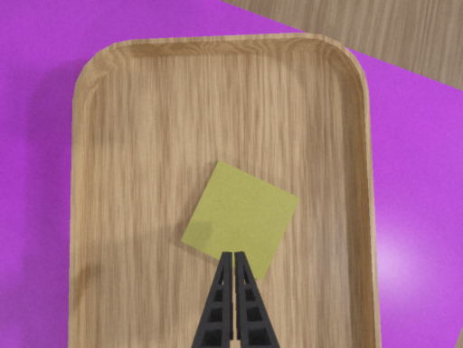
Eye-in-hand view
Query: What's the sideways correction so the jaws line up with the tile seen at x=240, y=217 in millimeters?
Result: Right 5 mm.
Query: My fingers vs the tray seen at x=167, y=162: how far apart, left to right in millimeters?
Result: Left 38 mm.
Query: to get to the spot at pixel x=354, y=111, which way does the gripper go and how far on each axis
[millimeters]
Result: Right 71 mm, then up 46 mm, then forward 66 mm.
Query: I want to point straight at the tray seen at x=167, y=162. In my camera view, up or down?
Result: Up.
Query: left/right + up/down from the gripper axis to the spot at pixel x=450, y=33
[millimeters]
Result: Right 132 mm, then up 87 mm.
